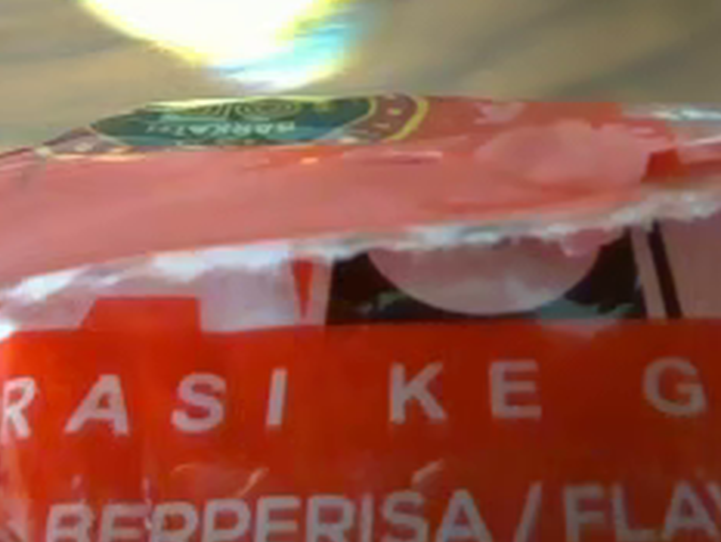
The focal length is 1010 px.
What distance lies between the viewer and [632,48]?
0.29 meters

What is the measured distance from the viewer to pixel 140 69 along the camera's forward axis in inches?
12.12

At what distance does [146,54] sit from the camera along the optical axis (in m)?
0.31

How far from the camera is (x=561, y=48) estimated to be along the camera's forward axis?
0.29 m

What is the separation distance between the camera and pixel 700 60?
0.930 ft

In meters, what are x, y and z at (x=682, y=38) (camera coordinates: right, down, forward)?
(0.096, -0.069, 0.285)

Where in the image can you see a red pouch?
[555,444]

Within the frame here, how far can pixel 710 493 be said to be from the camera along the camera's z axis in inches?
2.41

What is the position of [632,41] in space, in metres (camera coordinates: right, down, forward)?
(0.081, -0.068, 0.287)

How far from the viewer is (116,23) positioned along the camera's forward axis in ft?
1.02

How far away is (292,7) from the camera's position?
0.735 feet
